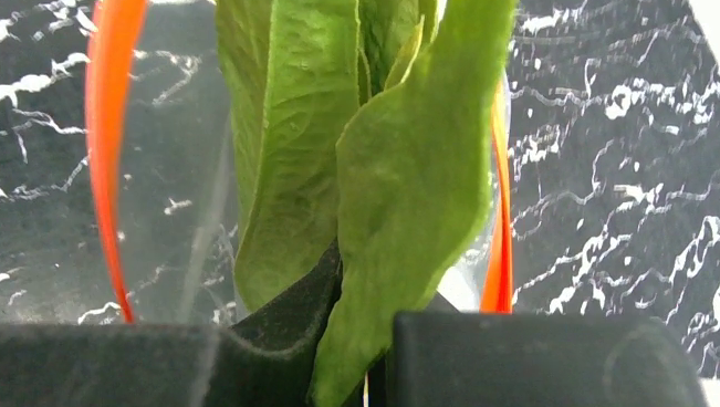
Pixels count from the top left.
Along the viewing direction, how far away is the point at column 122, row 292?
The point at column 122, row 292 sits about 27.1 cm away.
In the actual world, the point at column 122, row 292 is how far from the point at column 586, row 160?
Roughly 36.4 cm.
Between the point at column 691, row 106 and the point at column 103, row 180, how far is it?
I'd say 53.2 cm.
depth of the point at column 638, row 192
Roughly 42.1 cm.
